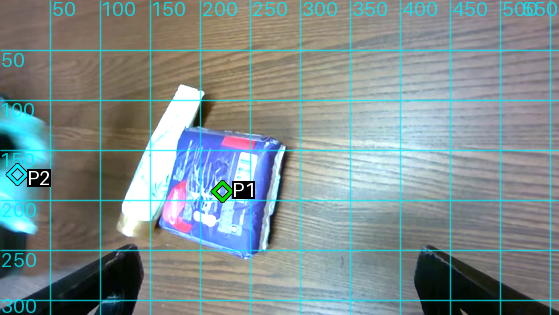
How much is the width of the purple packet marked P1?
123 mm.
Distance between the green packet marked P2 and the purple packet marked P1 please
184 mm.
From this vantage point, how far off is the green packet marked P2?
254 mm.
